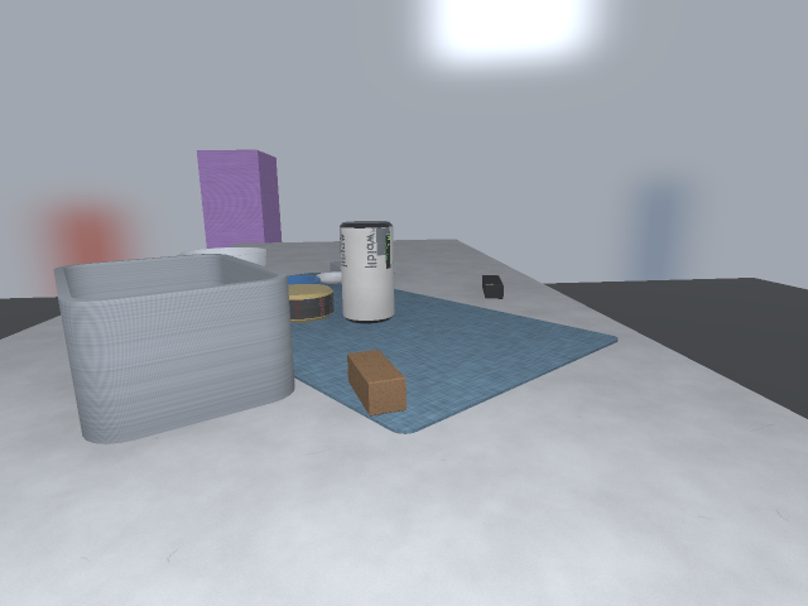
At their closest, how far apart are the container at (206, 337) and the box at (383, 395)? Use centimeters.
4.5 centimetres

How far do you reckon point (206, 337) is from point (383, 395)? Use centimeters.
13.0 centimetres

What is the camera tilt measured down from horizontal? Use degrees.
13°

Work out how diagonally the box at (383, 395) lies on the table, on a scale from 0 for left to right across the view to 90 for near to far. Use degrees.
71°

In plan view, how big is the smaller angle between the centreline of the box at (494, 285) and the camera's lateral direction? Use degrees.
84°

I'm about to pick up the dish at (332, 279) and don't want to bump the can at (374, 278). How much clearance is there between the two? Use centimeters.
20.9 centimetres

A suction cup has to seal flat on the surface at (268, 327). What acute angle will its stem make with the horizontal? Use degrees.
0°

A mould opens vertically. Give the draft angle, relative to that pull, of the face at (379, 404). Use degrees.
0°

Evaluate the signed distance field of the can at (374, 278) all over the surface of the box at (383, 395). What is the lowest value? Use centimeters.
17.6 centimetres

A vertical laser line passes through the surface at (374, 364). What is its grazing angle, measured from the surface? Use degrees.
90°

